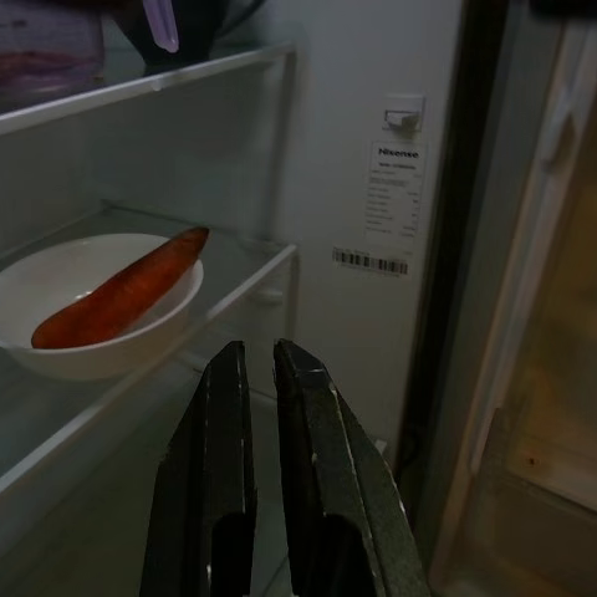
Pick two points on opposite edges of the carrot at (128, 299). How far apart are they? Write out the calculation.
Actual size ≈ 3.3 cm
Opposite edges: (113, 276), (140, 318)
Apparent size = √((140 - 113)² + (318 - 276)²) = 50 px
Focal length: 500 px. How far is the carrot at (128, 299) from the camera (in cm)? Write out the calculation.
Distance from the camera = focal length × actual size / apparent size = 500 × 3.3 / 50 = 33.0 cm
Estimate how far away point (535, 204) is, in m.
0.326
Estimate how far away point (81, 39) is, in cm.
29.3
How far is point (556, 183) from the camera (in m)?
0.312
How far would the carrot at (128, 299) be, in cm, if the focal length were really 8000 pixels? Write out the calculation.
Distance from the camera = focal length × actual size / apparent size = 8000 × 3.3 / 50 = 528.0 cm
